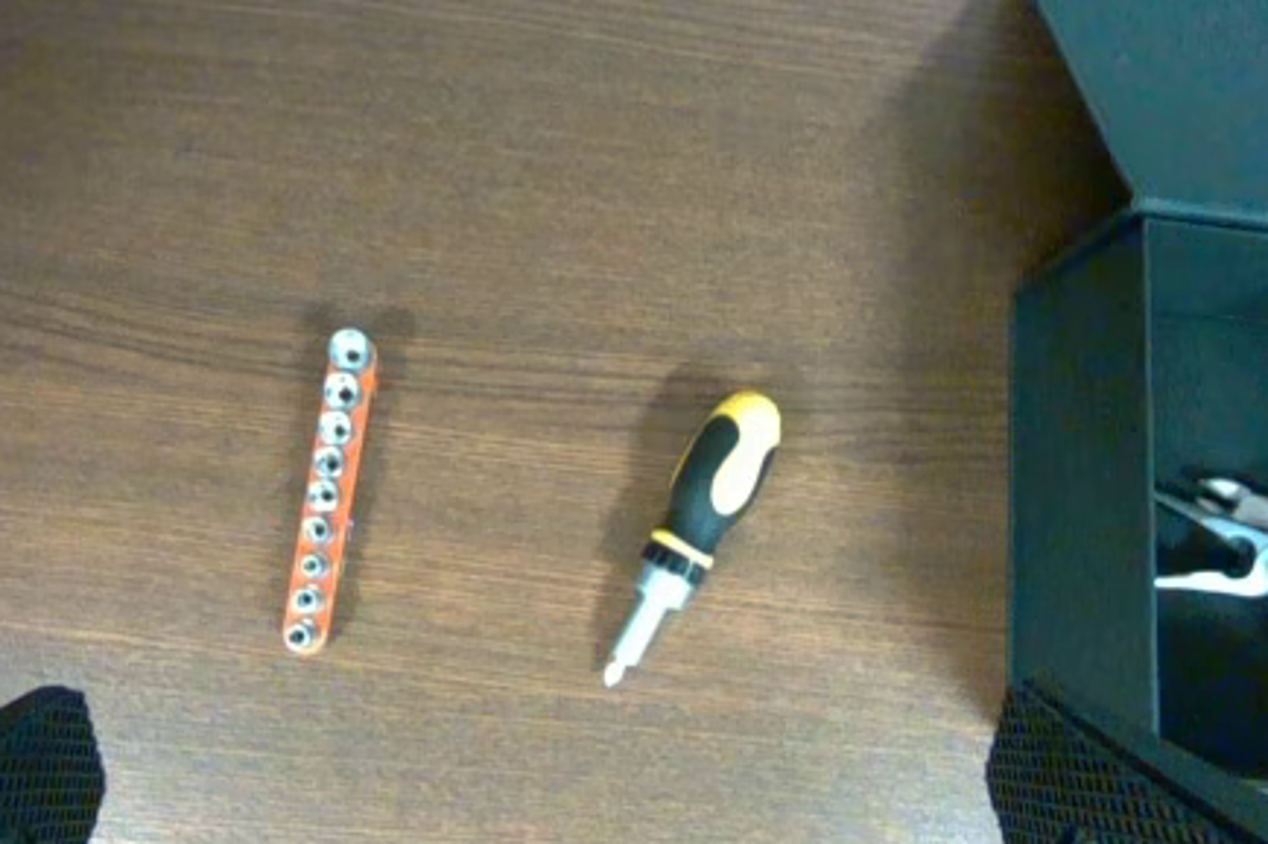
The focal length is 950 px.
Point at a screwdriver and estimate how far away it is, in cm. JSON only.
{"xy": [720, 471], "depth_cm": 34.4}
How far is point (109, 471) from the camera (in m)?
0.367
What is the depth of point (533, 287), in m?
0.389
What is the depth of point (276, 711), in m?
0.349
